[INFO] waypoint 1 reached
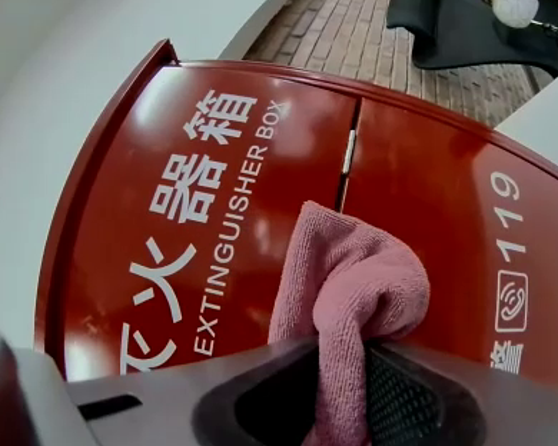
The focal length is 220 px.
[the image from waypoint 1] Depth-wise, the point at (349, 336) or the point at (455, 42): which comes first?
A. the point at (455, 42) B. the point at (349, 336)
B.
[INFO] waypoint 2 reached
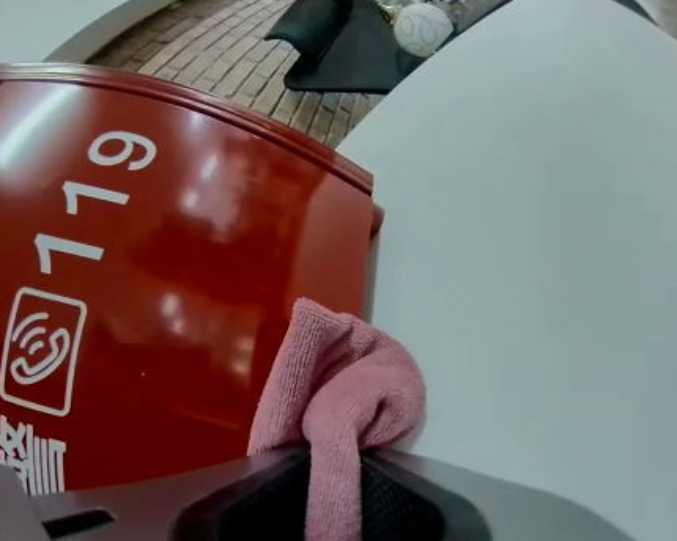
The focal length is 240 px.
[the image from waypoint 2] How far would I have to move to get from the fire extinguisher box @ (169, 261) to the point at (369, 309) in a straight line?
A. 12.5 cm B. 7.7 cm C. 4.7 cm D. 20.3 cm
A.
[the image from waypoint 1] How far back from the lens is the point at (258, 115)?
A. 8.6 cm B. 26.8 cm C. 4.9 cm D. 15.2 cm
D.
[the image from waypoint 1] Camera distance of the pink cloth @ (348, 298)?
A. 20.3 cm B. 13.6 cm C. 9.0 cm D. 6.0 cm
C.
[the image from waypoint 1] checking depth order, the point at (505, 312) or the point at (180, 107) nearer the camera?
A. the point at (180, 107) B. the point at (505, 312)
B.
